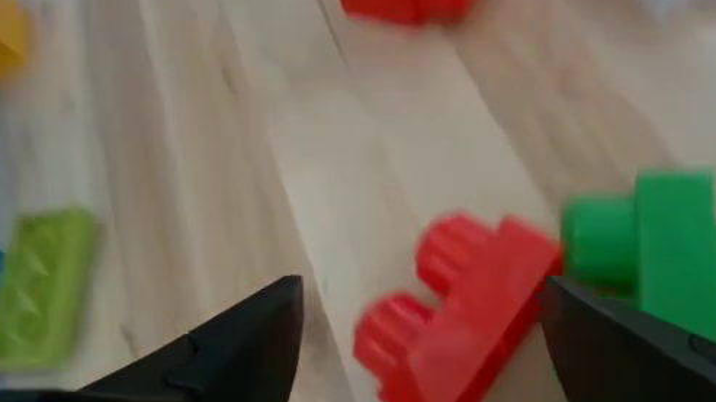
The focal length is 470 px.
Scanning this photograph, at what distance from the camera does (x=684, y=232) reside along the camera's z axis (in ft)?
0.388

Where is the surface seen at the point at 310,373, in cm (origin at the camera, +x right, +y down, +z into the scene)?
(-1.6, 6.0, 16.2)

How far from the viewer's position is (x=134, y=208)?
0.212 meters

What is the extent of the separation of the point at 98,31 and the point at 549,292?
273mm

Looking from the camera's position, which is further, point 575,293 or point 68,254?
point 68,254

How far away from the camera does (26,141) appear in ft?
0.813

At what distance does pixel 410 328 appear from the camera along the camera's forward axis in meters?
0.131

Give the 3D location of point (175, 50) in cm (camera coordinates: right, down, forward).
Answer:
(-9.2, -7.6, 24.5)

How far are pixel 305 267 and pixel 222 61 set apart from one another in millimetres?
117

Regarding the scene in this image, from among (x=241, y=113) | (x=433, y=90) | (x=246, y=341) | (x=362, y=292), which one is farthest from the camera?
(x=241, y=113)

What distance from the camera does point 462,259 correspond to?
13.5cm

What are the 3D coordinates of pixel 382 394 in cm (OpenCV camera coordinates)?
(0.7, 5.2, 12.5)

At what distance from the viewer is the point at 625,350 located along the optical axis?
0.072 m

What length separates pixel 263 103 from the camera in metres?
0.215

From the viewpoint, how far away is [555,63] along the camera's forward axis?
18.3cm

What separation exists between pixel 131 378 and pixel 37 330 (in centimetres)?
15.9

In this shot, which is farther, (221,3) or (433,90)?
(221,3)

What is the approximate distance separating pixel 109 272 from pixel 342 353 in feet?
0.357

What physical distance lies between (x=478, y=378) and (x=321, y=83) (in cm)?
14.2

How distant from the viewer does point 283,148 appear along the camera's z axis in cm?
20.3

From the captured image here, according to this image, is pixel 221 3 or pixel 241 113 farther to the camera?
pixel 221 3

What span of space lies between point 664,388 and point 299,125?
0.551ft

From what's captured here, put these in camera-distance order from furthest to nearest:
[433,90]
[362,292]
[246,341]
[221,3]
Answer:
[221,3] > [433,90] > [362,292] > [246,341]
